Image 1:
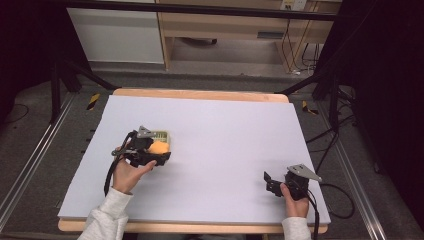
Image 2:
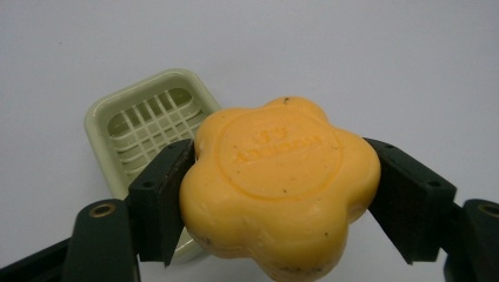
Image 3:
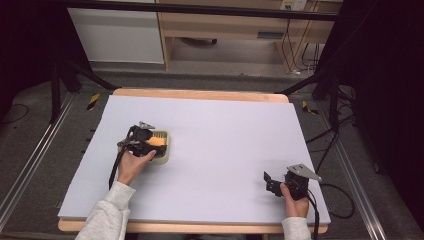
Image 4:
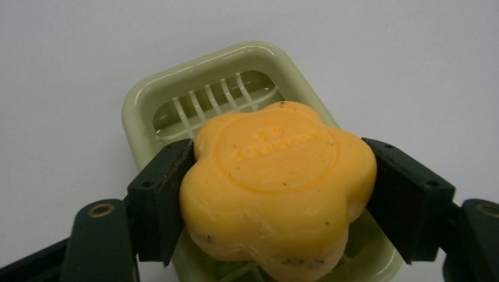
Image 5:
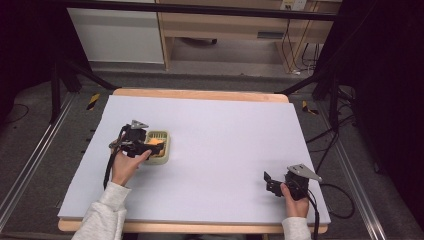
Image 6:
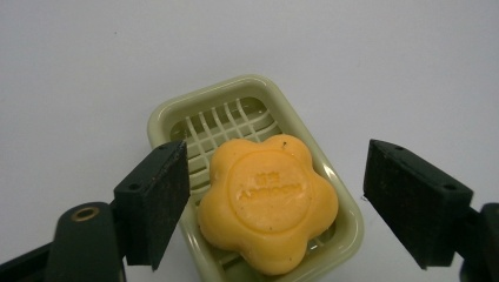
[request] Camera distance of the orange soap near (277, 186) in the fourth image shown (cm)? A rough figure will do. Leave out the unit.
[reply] 7
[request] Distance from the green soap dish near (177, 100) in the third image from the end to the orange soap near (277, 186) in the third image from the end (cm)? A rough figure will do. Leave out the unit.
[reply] 8
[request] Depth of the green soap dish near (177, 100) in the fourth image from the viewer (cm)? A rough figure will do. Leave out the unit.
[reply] 13
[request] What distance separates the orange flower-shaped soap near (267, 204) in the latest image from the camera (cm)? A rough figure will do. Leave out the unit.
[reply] 11
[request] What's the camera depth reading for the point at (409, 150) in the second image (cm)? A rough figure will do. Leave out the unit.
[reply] 21
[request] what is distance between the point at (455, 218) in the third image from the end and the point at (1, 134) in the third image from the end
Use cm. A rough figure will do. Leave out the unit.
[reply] 20
